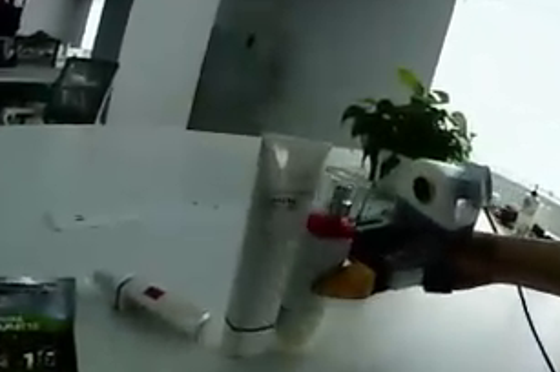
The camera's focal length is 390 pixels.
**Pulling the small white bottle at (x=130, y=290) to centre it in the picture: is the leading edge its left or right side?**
right

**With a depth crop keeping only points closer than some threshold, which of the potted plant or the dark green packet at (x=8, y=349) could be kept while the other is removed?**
the dark green packet

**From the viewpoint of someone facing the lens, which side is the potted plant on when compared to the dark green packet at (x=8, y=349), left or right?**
left

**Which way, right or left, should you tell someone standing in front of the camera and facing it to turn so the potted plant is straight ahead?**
left

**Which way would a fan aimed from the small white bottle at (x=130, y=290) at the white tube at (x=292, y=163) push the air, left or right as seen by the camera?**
right

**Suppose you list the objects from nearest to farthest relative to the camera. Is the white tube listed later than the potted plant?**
no

